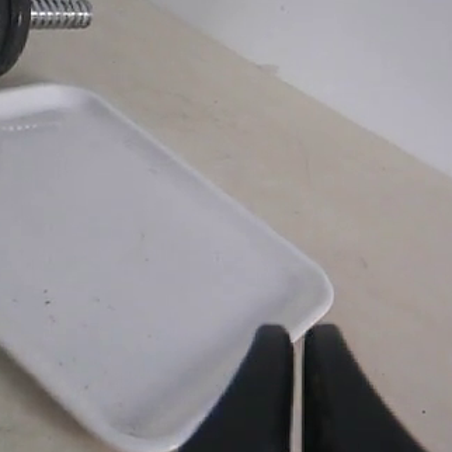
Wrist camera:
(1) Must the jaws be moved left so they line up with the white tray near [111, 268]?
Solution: Yes
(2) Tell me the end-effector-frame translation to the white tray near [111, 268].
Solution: Left 0.107 m, down 0.105 m, forward 0.244 m
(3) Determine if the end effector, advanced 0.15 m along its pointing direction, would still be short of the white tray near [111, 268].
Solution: Yes
